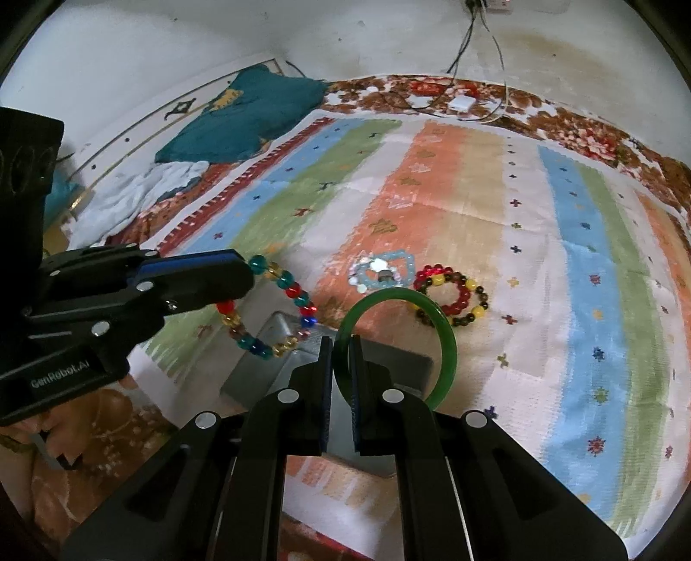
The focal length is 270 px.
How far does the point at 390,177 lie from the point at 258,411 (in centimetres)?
46.7

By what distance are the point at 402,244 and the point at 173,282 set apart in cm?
30.1

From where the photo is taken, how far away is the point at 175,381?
0.254 metres

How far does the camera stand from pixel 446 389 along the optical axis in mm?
126

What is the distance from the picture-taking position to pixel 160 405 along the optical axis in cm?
23.4

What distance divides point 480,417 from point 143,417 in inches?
13.48

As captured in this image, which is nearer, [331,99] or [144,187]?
[144,187]

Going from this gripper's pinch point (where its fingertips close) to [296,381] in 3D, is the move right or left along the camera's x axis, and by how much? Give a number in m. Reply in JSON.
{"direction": "left", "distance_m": 0.018}

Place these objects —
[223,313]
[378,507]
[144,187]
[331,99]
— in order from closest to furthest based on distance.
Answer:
1. [223,313]
2. [378,507]
3. [144,187]
4. [331,99]

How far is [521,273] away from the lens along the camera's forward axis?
0.930ft

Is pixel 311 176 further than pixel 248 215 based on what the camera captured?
Yes

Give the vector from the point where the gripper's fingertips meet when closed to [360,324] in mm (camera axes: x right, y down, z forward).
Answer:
(17, 8, 152)

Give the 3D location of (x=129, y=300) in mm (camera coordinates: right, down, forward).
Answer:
(-73, 6, 68)

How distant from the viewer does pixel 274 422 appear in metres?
0.066

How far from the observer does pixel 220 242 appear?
0.415 meters

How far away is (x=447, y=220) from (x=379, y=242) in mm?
111

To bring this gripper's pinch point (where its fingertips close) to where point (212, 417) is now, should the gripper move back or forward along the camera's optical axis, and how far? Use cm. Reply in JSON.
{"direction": "back", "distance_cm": 6.4}

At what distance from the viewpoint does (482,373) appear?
217 millimetres

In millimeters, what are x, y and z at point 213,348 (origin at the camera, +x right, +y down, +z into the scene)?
(-155, 77, 281)

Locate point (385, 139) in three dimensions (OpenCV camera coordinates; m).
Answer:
(0.101, -0.349, 0.572)

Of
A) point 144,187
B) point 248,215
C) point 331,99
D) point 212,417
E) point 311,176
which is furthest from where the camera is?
point 331,99

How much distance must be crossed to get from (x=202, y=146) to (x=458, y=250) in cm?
75.3

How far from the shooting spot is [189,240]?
432 millimetres

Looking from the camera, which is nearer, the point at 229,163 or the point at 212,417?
the point at 212,417

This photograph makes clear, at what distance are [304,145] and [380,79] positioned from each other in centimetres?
57.7

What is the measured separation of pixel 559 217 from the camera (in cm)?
33.1

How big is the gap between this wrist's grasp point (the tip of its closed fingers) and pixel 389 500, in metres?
0.149
